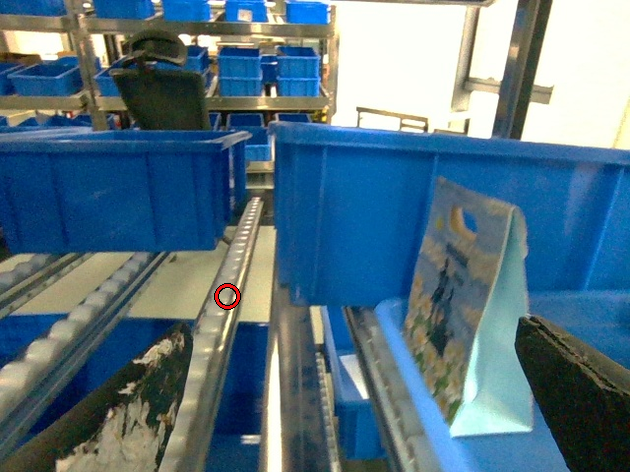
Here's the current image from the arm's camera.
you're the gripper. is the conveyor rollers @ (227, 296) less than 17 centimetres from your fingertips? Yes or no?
No
